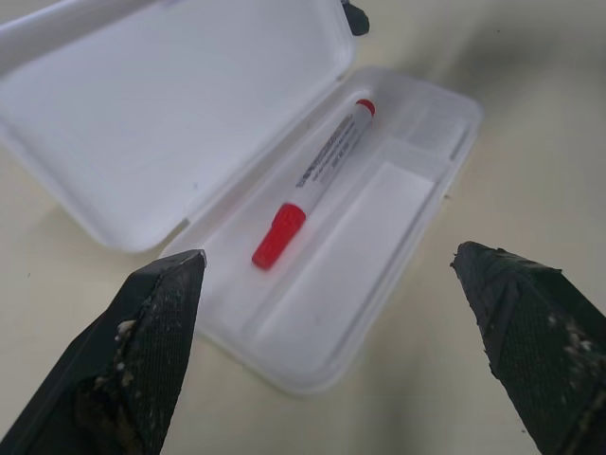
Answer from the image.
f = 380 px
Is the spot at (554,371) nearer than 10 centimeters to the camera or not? yes
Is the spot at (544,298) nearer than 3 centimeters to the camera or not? no
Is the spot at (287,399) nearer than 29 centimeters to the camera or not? yes
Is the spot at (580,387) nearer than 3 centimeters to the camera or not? no
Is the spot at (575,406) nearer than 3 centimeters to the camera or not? no
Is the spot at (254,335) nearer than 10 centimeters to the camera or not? no
